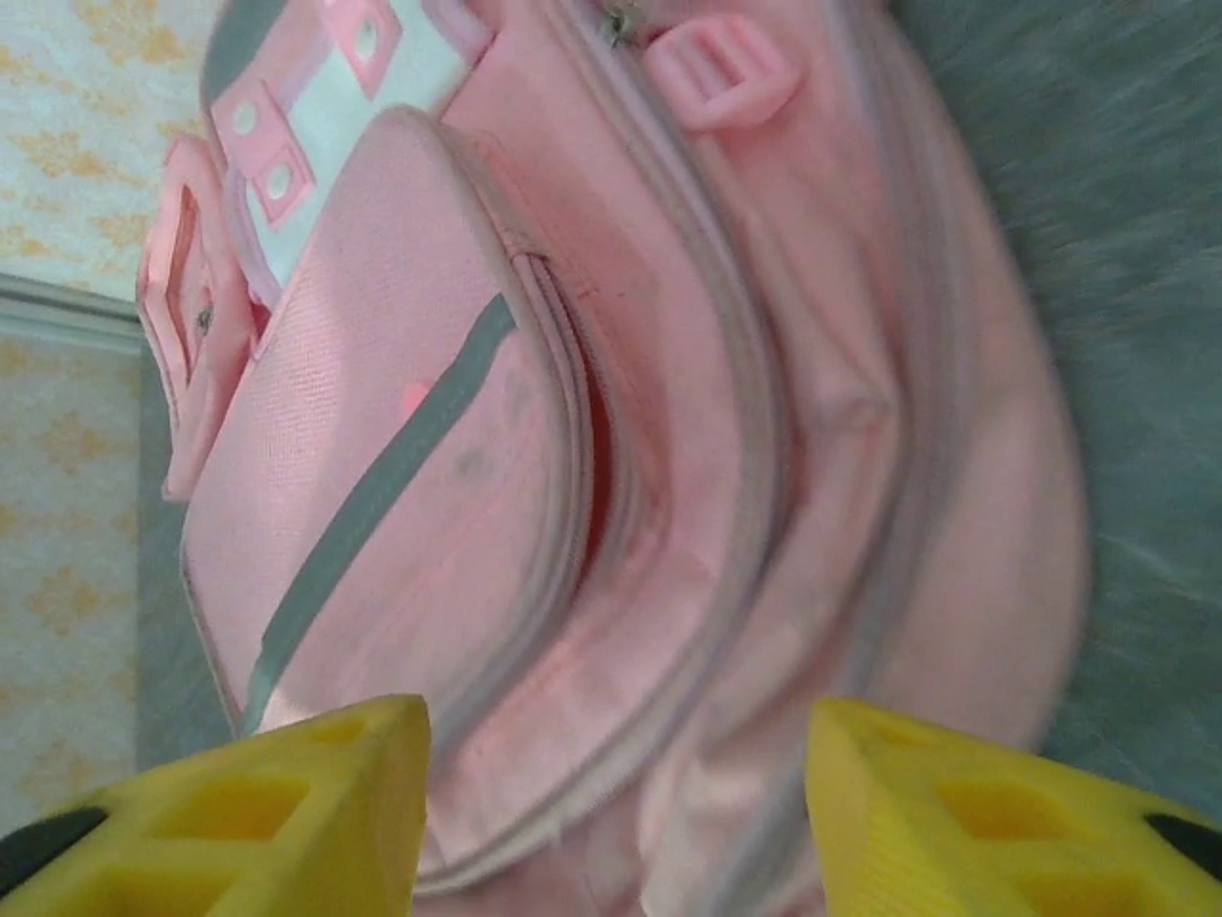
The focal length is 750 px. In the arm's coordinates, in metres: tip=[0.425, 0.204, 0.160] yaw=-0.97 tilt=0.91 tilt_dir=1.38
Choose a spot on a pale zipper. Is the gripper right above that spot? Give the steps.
Pale zipper: at (669, 163)
Going straight down, the gripper lands at: (870, 670)
Error right in the picture ≈ -0.037 m
Error up in the picture ≈ 0.115 m
Picture right, in the arm's axes = (cos(yaw), sin(yaw)) = (cos(-0.97), sin(-0.97)) = (0.565, -0.825)
Picture up, in the arm's axes = (-sin(yaw), cos(yaw)) = (0.825, 0.565)
Move = error right × picture right + error up × picture up = -0.037 × (0.565, -0.825) + 0.115 × (0.825, 0.565) = (0.074, 0.095) m
Goal = tip + move = (0.425, 0.204) + (0.074, 0.095) = (0.499, 0.299) m
Length of the move = √(0.074² + 0.095²) = 0.120 m
Lined up (within 0.02 m)? 0.120 ≥ 0.02, so no
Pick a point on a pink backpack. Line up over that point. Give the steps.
Pink backpack: at (617, 411)
Going straight down, the gripper lands at: (870, 670)
Error right in the picture ≈ -0.041 m
Error up in the picture ≈ 0.054 m
Picture right, in the arm's axes = (cos(yaw), sin(yaw)) = (cos(-0.97), sin(-0.97)) = (0.565, -0.825)
Picture up, in the arm's axes = (-sin(yaw), cos(yaw)) = (0.825, 0.565)
Move = error right × picture right + error up × picture up = -0.041 × (0.565, -0.825) + 0.054 × (0.825, 0.565) = (0.021, 0.064) m
Goal = tip + move = (0.425, 0.204) + (0.021, 0.064) = (0.446, 0.268) m
Length of the move = √(0.021² + 0.064²) = 0.067 m
Already lined up (within 0.02 m)? 0.067 ≥ 0.02, so no
